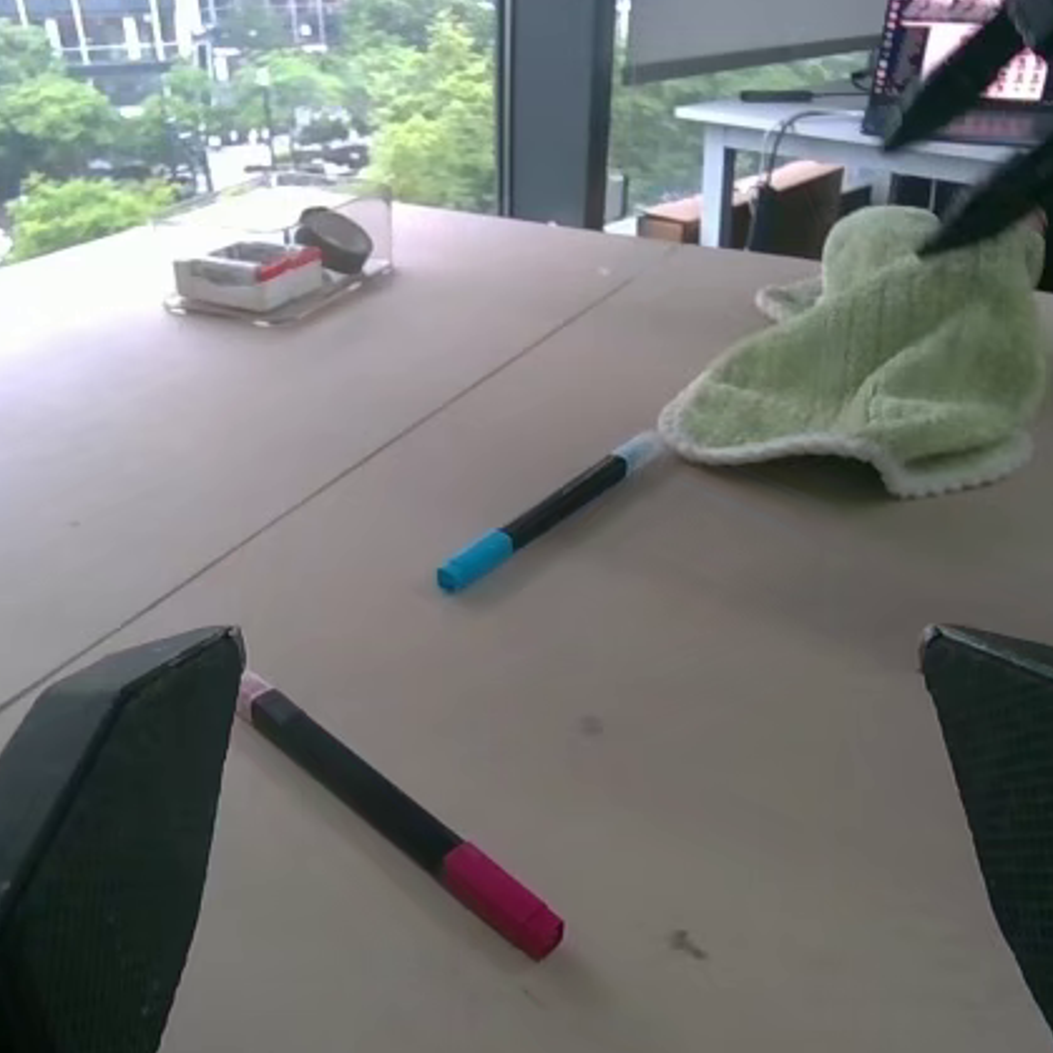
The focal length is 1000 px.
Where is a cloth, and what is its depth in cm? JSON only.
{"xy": [898, 363], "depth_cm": 42.6}
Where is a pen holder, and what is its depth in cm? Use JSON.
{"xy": [267, 250], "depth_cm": 60.6}
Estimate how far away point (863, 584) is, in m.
0.34
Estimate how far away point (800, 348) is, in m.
0.45
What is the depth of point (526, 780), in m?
0.26
